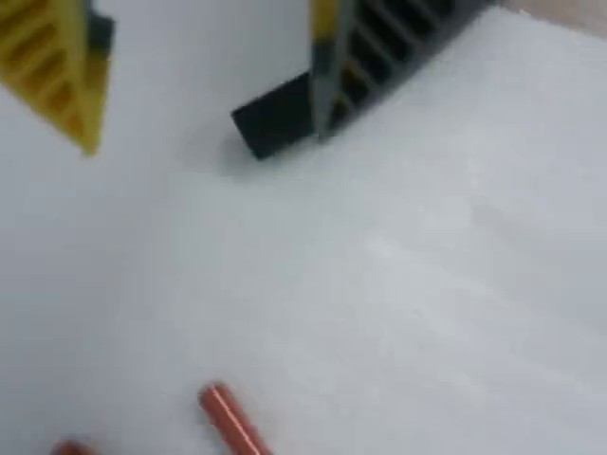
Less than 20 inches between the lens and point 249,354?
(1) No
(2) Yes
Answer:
2
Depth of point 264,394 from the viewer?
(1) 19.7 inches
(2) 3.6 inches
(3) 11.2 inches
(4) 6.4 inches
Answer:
3
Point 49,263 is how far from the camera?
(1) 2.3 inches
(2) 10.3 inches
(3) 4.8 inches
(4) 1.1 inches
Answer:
2
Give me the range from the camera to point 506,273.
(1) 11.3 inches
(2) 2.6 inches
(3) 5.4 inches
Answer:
1
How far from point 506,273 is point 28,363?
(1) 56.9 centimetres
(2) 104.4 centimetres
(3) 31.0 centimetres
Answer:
3
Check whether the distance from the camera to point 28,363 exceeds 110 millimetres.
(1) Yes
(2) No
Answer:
1
